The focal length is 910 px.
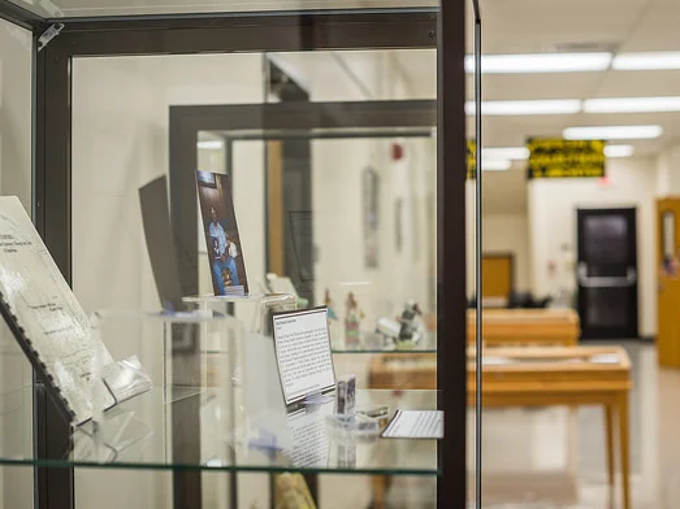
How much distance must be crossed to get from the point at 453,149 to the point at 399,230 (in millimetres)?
2270

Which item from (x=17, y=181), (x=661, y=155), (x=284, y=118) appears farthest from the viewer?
(x=661, y=155)

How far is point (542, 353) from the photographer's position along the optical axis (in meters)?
5.98

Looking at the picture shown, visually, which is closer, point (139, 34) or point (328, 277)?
point (139, 34)

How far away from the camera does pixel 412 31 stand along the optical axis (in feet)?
5.28

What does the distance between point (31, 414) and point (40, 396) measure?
0.04 meters

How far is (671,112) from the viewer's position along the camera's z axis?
424 inches

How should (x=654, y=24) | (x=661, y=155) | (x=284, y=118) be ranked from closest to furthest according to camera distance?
(x=284, y=118), (x=654, y=24), (x=661, y=155)

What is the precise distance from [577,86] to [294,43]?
302 inches

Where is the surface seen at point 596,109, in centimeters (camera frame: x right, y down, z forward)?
(293, -166, 1031)

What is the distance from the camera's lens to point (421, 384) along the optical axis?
1.46m

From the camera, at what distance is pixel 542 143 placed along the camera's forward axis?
11.4m

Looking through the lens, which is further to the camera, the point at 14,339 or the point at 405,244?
the point at 405,244

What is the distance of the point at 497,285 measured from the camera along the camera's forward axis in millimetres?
20194

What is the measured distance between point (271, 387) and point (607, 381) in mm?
4116

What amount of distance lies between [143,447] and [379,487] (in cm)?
122

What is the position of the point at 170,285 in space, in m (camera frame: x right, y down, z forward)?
(-0.33, 0.06, 1.80)

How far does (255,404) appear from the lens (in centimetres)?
142

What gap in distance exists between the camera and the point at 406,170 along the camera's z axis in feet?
7.56

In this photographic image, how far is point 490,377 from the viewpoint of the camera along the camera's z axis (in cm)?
532

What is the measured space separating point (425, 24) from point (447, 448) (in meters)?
0.78

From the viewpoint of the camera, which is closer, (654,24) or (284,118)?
(284,118)

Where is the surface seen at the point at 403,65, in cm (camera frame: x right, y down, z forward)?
(12, -36, 171)
